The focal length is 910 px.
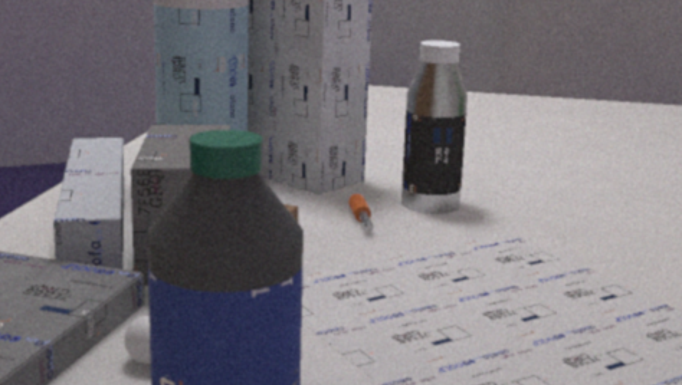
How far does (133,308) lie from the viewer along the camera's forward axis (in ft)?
1.714

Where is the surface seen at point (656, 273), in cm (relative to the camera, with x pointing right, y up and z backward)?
(21.0, -5.4, -61.0)

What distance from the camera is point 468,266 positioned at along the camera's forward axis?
0.610m

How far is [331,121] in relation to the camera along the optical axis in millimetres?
741

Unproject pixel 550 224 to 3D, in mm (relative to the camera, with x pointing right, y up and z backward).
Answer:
(159, -24, -698)

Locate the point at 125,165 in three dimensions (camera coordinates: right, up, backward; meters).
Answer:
(-0.193, 0.024, -0.814)

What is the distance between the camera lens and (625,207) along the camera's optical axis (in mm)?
745

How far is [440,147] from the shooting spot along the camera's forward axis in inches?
27.46

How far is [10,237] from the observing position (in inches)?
24.94

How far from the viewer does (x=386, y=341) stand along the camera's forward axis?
502 mm

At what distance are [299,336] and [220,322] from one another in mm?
45

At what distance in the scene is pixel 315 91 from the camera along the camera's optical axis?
0.728 meters

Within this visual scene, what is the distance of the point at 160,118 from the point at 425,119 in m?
0.218

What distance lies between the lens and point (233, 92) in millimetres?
734
